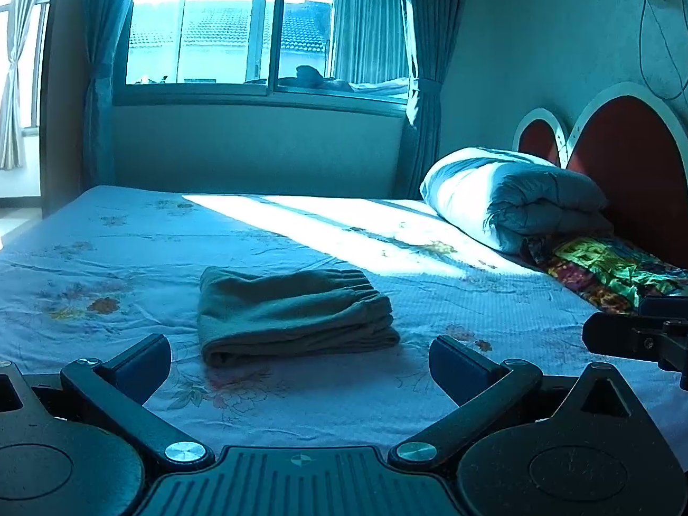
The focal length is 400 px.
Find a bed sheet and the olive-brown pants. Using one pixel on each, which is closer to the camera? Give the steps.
Bed sheet: at (38, 269), depth ≈ 69.7 cm
Olive-brown pants: at (297, 317), depth ≈ 56.8 cm
Comparison: 56.8 < 69.7
Closer to the camera: olive-brown pants
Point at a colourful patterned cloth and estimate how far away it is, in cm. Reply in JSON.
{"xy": [619, 274], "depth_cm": 72.9}
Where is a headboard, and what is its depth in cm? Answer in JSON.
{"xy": [629, 142], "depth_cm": 96.5}
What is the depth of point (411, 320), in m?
0.646
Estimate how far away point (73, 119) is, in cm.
166.7
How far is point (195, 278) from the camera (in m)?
0.749
